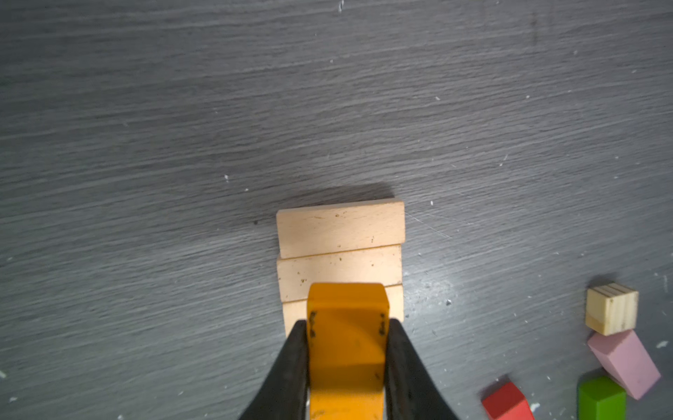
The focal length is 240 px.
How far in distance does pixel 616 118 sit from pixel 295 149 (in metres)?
0.233

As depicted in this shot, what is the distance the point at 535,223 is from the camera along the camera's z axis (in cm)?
17.2

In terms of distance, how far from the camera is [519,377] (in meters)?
0.189

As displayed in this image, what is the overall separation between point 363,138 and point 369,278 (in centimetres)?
8.0

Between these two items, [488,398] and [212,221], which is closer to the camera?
[212,221]

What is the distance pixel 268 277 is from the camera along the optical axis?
148 mm

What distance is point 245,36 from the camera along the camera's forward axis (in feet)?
0.424

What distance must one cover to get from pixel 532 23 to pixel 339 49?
0.129 m

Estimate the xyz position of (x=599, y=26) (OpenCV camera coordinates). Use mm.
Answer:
(177, -113, 161)

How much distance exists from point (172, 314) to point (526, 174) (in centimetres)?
24.8

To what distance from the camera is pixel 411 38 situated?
143mm

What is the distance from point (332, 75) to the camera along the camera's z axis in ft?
0.454

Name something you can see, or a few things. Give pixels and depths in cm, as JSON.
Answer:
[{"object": "orange block", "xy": [346, 349], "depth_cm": 7.8}, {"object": "tan planks", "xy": [340, 229], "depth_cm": 13.5}]

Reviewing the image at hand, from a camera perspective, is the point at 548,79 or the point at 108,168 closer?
the point at 108,168

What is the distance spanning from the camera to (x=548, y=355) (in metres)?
0.191

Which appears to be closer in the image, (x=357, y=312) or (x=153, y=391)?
(x=357, y=312)

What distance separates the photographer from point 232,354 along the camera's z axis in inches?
5.94

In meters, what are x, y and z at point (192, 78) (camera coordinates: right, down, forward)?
(-0.082, -0.063, 0.128)
